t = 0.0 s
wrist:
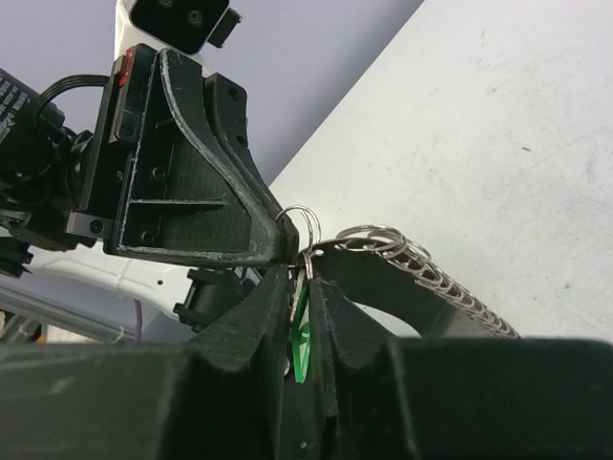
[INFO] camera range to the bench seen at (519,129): 524 mm.
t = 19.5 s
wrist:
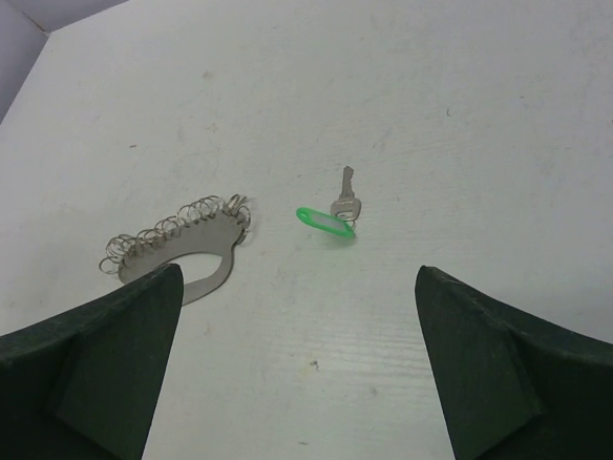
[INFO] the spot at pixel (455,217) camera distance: 292 mm.
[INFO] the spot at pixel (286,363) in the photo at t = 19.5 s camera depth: 298 mm.
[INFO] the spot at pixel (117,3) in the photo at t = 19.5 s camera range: 776 mm.
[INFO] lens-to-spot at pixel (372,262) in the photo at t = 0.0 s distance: 143 mm.
